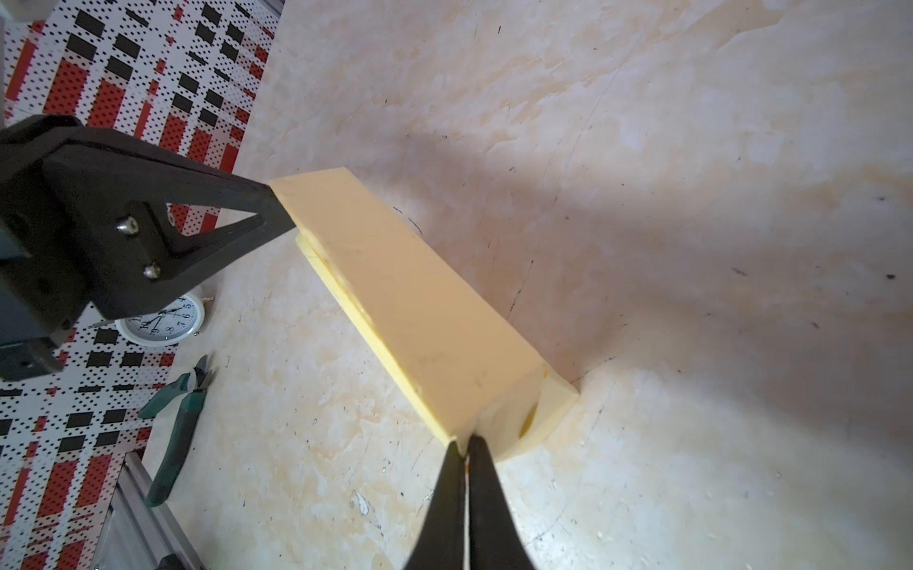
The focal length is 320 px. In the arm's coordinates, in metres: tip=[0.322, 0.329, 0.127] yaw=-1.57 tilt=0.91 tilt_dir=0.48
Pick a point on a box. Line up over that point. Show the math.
Box: at (420, 305)
Where the gripper would land: (503, 443)
Offset right in the picture ~ -0.018 m
Offset up in the picture ~ 0.046 m
Picture right, in the arm's axes = (cos(yaw), sin(yaw)) = (cos(-1.57), sin(-1.57)) = (0.001, -1.000)
Picture up, in the arm's axes = (-sin(yaw), cos(yaw)) = (1.000, 0.001)
Move = offset right * picture right + offset up * picture up = -0.018 * (0.001, -1.000) + 0.046 * (1.000, 0.001) = (0.046, 0.018) m
New position = tip + move = (0.322, 0.329) + (0.046, 0.018) = (0.368, 0.347) m
Length of the move = sqrt(0.046**2 + 0.018**2) = 0.049 m
Lined up before moving (within 0.02 m)? 0.049 >= 0.02, so no
